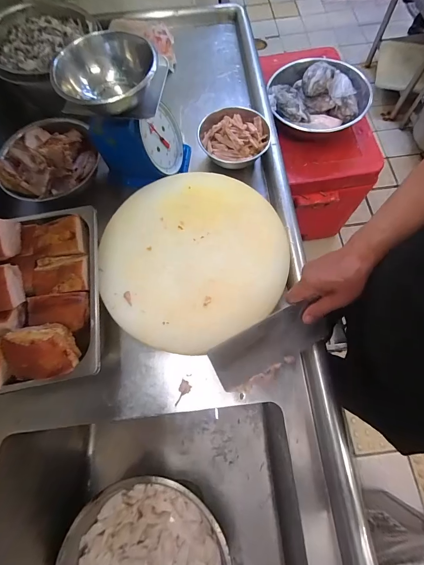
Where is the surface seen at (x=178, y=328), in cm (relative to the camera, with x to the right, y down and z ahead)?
(-5.5, 7.3, 51.2)

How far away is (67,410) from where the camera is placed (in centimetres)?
56.3

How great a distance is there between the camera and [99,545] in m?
0.764

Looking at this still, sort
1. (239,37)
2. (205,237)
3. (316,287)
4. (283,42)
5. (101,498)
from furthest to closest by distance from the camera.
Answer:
(283,42)
(239,37)
(101,498)
(205,237)
(316,287)

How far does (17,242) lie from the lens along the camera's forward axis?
0.541 meters

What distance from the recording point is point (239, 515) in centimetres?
83.4

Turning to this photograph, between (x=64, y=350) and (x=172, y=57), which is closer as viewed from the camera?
(x=64, y=350)

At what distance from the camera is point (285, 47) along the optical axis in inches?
81.08

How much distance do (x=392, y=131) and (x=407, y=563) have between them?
202.7cm

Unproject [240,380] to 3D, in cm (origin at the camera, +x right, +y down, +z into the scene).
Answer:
(4.7, 14.6, 46.9)

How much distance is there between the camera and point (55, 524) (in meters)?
0.866

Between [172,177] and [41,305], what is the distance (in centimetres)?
34.5

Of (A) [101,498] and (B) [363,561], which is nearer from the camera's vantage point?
(B) [363,561]

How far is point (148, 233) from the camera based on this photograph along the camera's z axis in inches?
22.64

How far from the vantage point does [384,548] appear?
2.383 ft

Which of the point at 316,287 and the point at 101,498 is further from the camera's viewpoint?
the point at 101,498

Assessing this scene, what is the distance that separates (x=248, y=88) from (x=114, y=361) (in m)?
0.806

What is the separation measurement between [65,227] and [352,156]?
96.6 centimetres

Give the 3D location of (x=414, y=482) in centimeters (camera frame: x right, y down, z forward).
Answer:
(81.4, 78.0, 122.1)

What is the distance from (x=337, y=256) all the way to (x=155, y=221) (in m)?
0.352

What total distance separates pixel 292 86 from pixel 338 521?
1.207 m

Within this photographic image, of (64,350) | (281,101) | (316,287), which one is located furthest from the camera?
(281,101)

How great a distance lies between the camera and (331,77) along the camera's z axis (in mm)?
905
